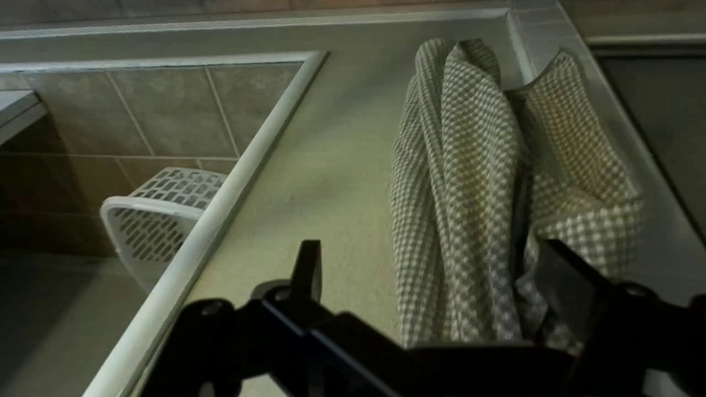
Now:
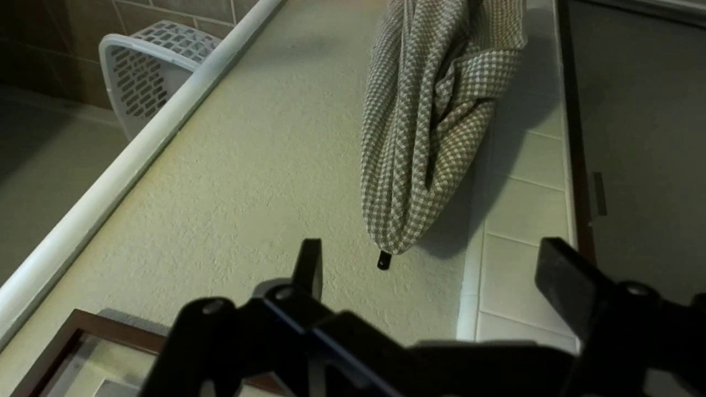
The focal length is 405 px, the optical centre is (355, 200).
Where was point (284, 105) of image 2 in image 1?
hidden
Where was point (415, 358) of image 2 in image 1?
on the gripper
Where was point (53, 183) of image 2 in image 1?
[73, 355]
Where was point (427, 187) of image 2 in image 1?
out of view
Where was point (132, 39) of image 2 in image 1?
[132, 199]
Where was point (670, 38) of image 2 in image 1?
out of view
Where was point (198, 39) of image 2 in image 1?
[203, 180]
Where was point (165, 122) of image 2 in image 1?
[123, 359]
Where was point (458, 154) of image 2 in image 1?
out of view
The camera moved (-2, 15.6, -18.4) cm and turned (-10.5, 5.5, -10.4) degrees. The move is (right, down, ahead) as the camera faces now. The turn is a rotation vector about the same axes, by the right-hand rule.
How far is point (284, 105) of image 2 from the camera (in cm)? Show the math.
Match in image 1: hidden, so can't triangulate
Estimated depth: about 65.8 cm
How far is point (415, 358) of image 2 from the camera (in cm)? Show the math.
Match in image 1: it moves with the camera, so can't triangulate
Estimated depth: about 8.3 cm
